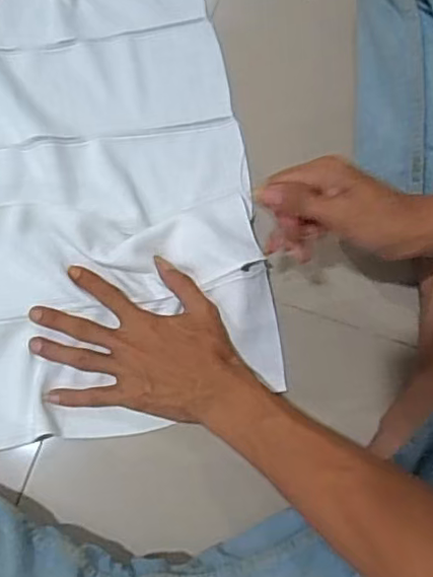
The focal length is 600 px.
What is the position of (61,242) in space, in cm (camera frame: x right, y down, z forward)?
(-13.8, -4.2, 52.4)

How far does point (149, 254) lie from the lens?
0.519m

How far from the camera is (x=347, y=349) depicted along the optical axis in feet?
1.723

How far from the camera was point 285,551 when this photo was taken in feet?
1.347

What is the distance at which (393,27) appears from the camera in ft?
1.721

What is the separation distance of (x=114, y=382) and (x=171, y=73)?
0.305m

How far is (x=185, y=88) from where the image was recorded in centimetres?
57.5

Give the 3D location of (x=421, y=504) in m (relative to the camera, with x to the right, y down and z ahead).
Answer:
(0.108, 0.113, 0.327)

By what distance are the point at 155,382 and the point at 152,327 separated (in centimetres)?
4.4

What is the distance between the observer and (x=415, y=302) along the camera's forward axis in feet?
1.756

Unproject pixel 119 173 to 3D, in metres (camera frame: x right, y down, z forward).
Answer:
(-0.091, -0.107, 0.545)

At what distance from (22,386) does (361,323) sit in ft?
0.965

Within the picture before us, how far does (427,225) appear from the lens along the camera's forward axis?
0.423m

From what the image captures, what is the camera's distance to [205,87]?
577mm

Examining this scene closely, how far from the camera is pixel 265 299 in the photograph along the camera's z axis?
0.512m
